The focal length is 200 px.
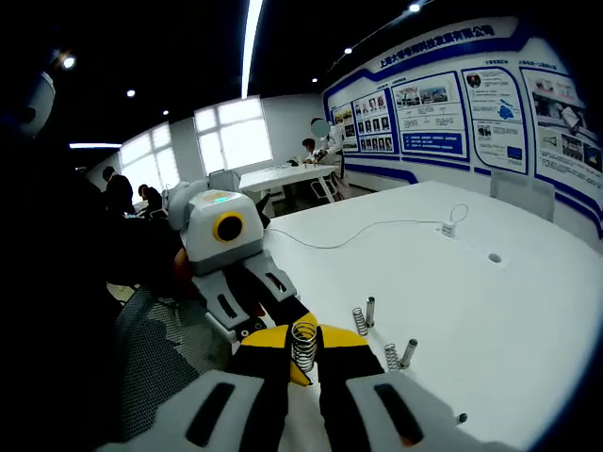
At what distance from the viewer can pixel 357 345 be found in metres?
0.077

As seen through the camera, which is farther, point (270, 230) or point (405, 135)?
point (405, 135)

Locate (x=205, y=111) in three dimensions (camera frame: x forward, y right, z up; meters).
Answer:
(3.672, -2.389, 2.900)

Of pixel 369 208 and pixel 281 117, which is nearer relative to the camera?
pixel 369 208

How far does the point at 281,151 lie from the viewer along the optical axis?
14.938 feet

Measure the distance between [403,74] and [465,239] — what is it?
109.25 inches

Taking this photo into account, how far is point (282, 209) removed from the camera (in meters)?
3.528

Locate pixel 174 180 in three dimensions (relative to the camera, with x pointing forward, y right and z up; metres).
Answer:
(3.934, -3.167, 1.260)

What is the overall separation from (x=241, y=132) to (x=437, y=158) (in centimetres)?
411.5

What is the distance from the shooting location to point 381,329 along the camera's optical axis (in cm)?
26.7

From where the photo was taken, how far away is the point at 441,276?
0.334 metres

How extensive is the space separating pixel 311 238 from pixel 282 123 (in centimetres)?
461.8

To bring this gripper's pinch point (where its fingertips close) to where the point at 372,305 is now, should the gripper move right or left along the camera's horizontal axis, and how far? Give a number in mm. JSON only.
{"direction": "right", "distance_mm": 92}

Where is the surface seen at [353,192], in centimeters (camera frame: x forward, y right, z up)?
(402.3, 101.6, 83.4)

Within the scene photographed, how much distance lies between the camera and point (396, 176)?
2949mm

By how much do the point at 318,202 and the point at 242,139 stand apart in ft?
9.526

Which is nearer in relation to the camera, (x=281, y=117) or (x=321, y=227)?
(x=321, y=227)

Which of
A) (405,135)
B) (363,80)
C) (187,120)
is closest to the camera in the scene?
(405,135)

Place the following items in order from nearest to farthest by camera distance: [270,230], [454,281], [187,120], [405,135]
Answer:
[454,281]
[270,230]
[405,135]
[187,120]

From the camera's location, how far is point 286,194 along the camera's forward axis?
376.4cm

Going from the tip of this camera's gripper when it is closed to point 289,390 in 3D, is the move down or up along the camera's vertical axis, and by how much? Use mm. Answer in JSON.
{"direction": "down", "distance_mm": 146}

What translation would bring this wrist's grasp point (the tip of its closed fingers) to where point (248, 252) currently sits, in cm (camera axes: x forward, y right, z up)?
(6.0, -5.9, 4.2)

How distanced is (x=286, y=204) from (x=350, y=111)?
2.349m

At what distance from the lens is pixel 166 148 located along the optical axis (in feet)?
11.818

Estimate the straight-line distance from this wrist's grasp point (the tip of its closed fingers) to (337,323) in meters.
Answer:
0.198

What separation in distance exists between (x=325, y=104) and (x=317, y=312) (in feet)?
17.134

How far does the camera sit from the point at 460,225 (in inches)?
19.61
